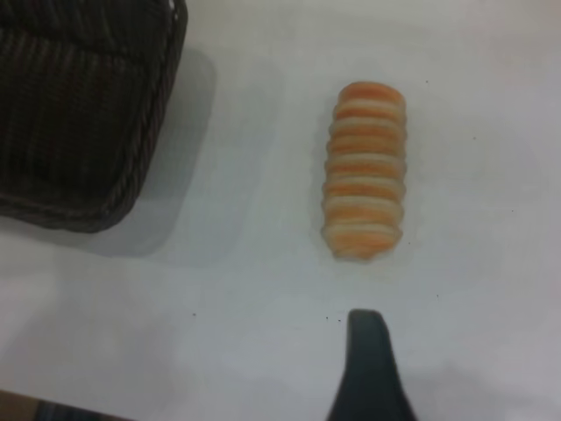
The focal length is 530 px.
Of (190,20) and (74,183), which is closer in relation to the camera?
(74,183)

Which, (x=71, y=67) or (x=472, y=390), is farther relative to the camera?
(x=71, y=67)

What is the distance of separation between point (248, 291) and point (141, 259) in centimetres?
9.4

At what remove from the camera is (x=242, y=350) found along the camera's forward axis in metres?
0.41

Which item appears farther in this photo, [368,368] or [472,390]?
[472,390]

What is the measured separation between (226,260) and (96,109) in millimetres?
183

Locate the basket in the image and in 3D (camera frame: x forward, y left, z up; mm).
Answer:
(83, 114), at (478, 171, 90)

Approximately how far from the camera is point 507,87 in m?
0.46

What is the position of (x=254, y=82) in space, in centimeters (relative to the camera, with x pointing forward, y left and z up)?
(48.2, 1.9, 12.0)

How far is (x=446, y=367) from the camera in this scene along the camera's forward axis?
0.40 m

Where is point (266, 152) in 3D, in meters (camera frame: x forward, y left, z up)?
(0.460, 0.008, 0.055)

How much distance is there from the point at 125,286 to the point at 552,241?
0.34 m

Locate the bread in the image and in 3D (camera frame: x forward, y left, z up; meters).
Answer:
[365,168], at (0.404, -0.068, 0.035)

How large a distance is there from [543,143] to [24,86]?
453mm

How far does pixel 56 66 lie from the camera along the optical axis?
489mm

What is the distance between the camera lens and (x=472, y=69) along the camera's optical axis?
1.529 ft

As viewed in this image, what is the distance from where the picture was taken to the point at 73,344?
0.43m

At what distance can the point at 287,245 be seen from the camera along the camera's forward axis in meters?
0.43

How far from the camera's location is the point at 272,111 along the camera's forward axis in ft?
1.55
